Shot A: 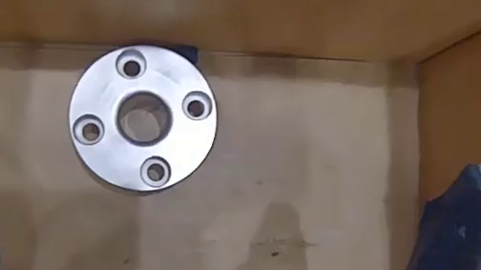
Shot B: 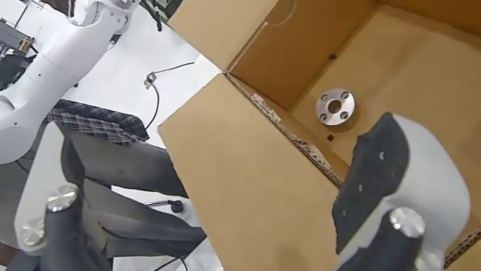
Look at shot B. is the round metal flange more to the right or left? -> Right
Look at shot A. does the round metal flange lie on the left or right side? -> Left
